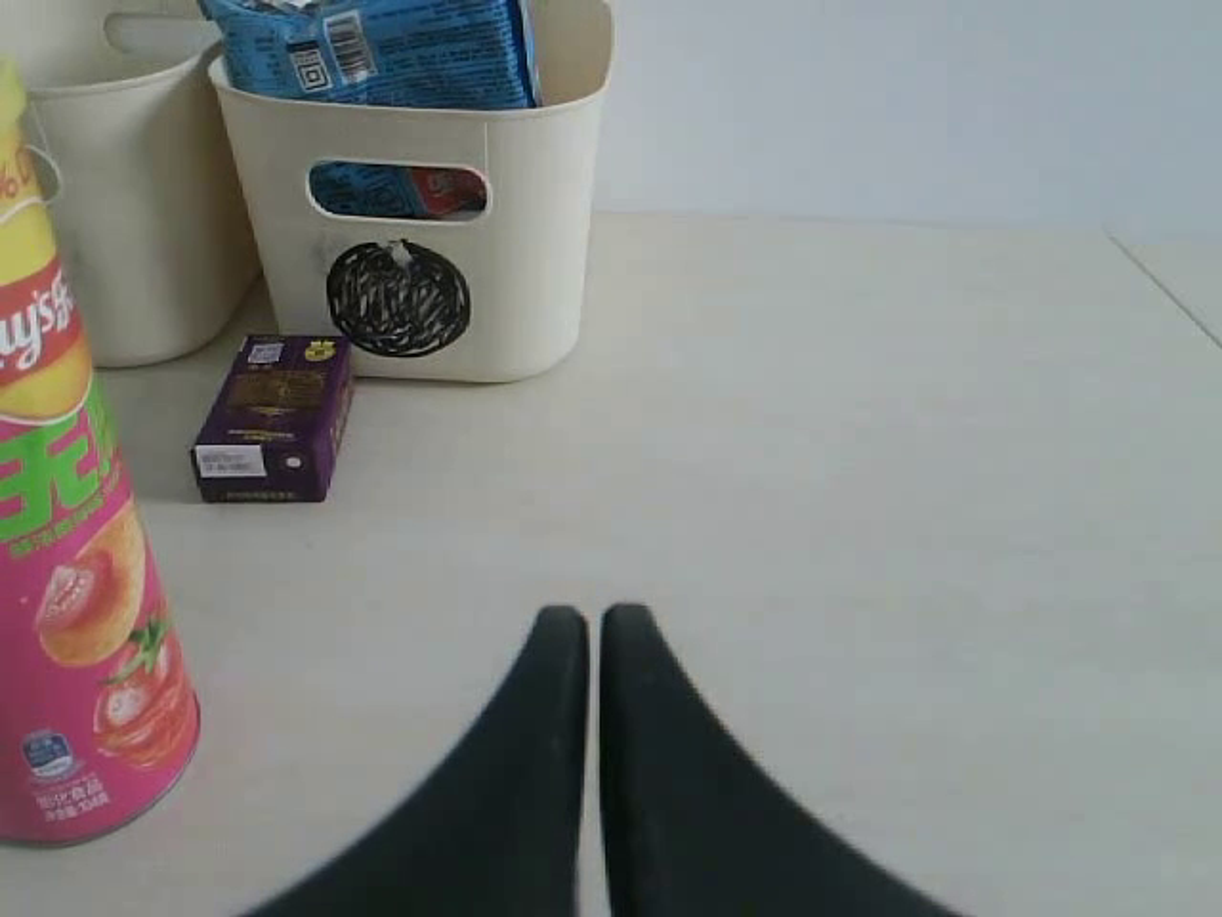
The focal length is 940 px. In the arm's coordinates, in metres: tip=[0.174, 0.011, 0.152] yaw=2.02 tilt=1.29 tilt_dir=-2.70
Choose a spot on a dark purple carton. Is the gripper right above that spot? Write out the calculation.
Dark purple carton: at (277, 419)
Where the gripper would land: below the image
Offset right in the image ≈ -0.132 m
Offset up in the image ≈ 0.242 m
Image right, in the arm's axes = (cos(yaw), sin(yaw)) = (cos(2.02), sin(2.02)) = (-0.434, 0.901)
Image up, in the arm's axes = (-sin(yaw), cos(yaw)) = (-0.901, -0.434)
Move = offset right × image right + offset up × image up = -0.132 × (-0.434, 0.901) + 0.242 × (-0.901, -0.434) = (-0.161, -0.224) m
Goal = tip + move = (0.174, 0.011) + (-0.161, -0.224) = (0.013, -0.213) m
Distance to move = √((-0.161)² + (-0.224)²) = 0.276 m
Lined up (within 0.02 m)? 0.276 ≥ 0.02, so no
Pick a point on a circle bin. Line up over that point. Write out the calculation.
Circle bin: at (556, 230)
Where the gripper would land: below the image
Offset right in the image ≈ -0.019 m
Offset up in the image ≈ 0.323 m
Image right, in the arm's axes = (cos(yaw), sin(yaw)) = (cos(2.02), sin(2.02)) = (-0.434, 0.901)
Image up, in the arm's axes = (-sin(yaw), cos(yaw)) = (-0.901, -0.434)
Move = offset right × image right + offset up × image up = -0.019 × (-0.434, 0.901) + 0.323 × (-0.901, -0.434) = (-0.283, -0.157) m
Goal = tip + move = (0.174, 0.011) + (-0.283, -0.157) = (-0.109, -0.146) m
Distance to move = √((-0.283)² + (-0.157)²) = 0.324 m
Lined up before moving (within 0.02 m)? 0.324 ≥ 0.02, so no
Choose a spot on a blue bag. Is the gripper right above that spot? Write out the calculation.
Blue bag: at (373, 46)
Where the gripper would land: below the image
Offset right in the image ≈ -0.100 m
Offset up in the image ≈ 0.356 m
Image right, in the arm's axes = (cos(yaw), sin(yaw)) = (cos(2.02), sin(2.02)) = (-0.434, 0.901)
Image up, in the arm's axes = (-sin(yaw), cos(yaw)) = (-0.901, -0.434)
Move = offset right × image right + offset up × image up = -0.100 × (-0.434, 0.901) + 0.356 × (-0.901, -0.434) = (-0.277, -0.245) m
Goal = tip + move = (0.174, 0.011) + (-0.277, -0.245) = (-0.103, -0.234) m
Distance to move = √((-0.277)² + (-0.245)²) = 0.370 m
Lined up (within 0.02 m)? 0.370 ≥ 0.02, so no
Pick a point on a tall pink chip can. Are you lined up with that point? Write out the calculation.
Tall pink chip can: at (67, 575)
Where the gripper would land: below the image
Offset right in the image ≈ -0.126 m
Offset up in the image ≈ 0.084 m
Image right, in the arm's axes = (cos(yaw), sin(yaw)) = (cos(2.02), sin(2.02)) = (-0.434, 0.901)
Image up, in the arm's axes = (-sin(yaw), cos(yaw)) = (-0.901, -0.434)
Move = offset right × image right + offset up × image up = -0.126 × (-0.434, 0.901) + 0.084 × (-0.901, -0.434) = (-0.021, -0.150) m
Goal = tip + move = (0.174, 0.011) + (-0.021, -0.150) = (0.153, -0.139) m
Distance to move = √((-0.021)² + (-0.150)²) = 0.151 m
Lined up (within 0.02 m)? 0.151 ≥ 0.02, so no
